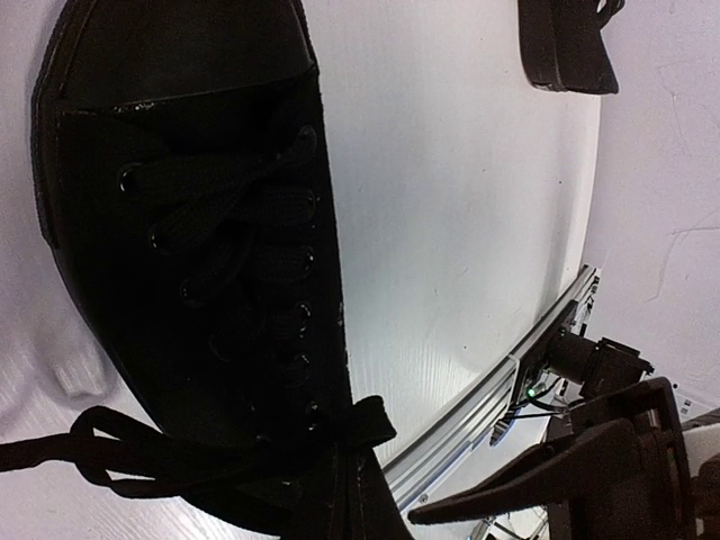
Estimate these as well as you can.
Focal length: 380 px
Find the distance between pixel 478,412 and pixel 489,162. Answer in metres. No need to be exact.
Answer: ~0.26 metres.
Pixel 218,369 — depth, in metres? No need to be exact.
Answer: ~0.10 metres.
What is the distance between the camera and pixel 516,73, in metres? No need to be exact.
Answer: ~0.25 metres.
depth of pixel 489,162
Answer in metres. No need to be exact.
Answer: ~0.25 metres.
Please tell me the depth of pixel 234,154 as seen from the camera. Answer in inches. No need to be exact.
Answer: ~3 inches.
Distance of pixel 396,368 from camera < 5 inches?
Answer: No.
